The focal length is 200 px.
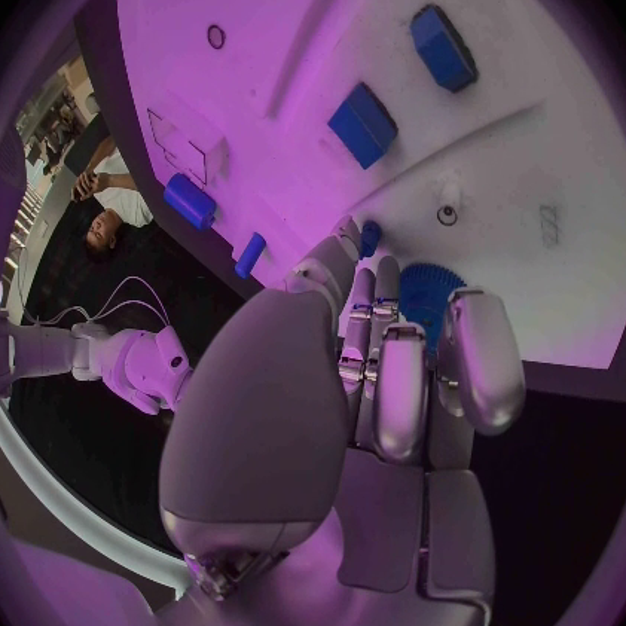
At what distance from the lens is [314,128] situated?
0.277 feet

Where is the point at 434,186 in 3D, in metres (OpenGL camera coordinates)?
(0.058, 0.049, -0.079)

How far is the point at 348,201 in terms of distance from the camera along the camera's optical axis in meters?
0.110

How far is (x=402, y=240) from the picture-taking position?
0.117 meters

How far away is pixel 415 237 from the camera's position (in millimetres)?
109

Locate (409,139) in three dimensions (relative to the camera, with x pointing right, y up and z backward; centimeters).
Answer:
(3.8, 5.7, -6.5)

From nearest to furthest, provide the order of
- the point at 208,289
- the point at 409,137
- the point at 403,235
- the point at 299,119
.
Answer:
the point at 409,137
the point at 299,119
the point at 403,235
the point at 208,289

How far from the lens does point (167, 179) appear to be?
215 mm

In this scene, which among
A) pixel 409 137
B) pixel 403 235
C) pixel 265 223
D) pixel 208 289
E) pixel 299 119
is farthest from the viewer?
pixel 208 289

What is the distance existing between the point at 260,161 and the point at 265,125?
2.8 centimetres

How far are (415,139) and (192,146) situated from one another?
144mm

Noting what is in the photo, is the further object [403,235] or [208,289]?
[208,289]

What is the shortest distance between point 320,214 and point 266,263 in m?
0.116

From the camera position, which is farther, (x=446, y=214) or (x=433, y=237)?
(x=433, y=237)

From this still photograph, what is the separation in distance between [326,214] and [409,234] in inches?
2.30

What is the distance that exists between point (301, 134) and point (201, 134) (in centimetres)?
8.4

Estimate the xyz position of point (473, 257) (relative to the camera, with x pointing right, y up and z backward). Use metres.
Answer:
(0.091, 0.026, -0.092)

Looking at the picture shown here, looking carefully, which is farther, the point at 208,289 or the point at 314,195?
the point at 208,289

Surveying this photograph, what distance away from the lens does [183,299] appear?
3.328 feet

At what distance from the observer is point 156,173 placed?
0.710 feet

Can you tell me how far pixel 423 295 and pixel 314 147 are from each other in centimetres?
9.8

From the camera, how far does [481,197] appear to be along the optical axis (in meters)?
0.067

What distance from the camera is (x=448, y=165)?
6.8 cm
